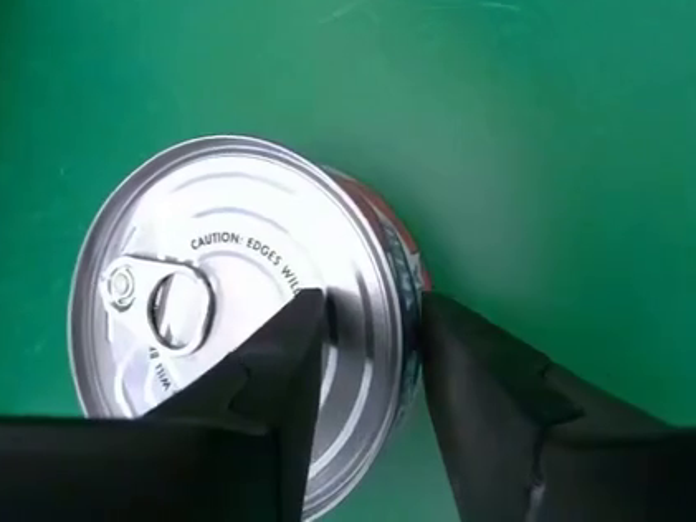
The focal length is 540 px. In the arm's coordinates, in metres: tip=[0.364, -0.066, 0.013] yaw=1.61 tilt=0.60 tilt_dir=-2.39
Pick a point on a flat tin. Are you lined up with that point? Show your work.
Flat tin: pixel (235, 308)
Where the gripper would land if lowered vertically: (370, 322)
Error right in the picture ≈ -0.027 m
Error up in the picture ≈ 0.003 m
Picture right, in the arm's axes = (cos(yaw), sin(yaw)) = (cos(1.61), sin(1.61)) = (-0.039, 0.999)
Picture up, in the arm's axes = (-sin(yaw), cos(yaw)) = (-0.999, -0.039)
Move = error right * picture right + error up * picture up = -0.027 * (-0.039, 0.999) + 0.003 * (-0.999, -0.039) = (-0.002, -0.027) m
Goal = tip + move = (0.364, -0.066) + (-0.002, -0.027) = (0.362, -0.093) m
Distance to move = sqrt((-0.002)^2 + (-0.027)^2) = 0.027 m
Lined up (within 0.02 m)? 0.027 >= 0.02, so no
